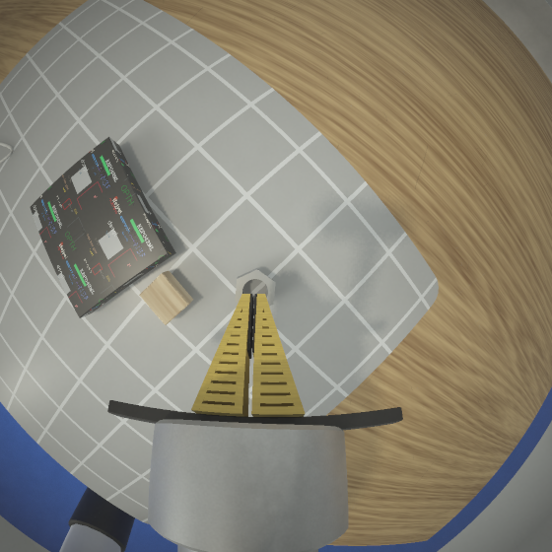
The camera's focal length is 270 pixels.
Straight-line distance, the block located at (166, 297) to the point at (168, 14): 0.268 m.
Straight-line distance, the point at (248, 140) to the nut located at (259, 276): 0.100 m.
Straight-line distance, the box located at (99, 229) to the point at (179, 169): 0.071 m.
Straight-line distance, the point at (23, 137) to the point at (145, 250): 0.195 m.
Straight-line distance, the point at (42, 271) to the point at (455, 112): 0.422 m.
The box located at (99, 229) has a depth from the camera of 0.149 m.
Relative to the camera, the nut located at (259, 276) sits at a depth of 0.173 m.
The block located at (166, 297) appears at a camera distance of 0.162 m.
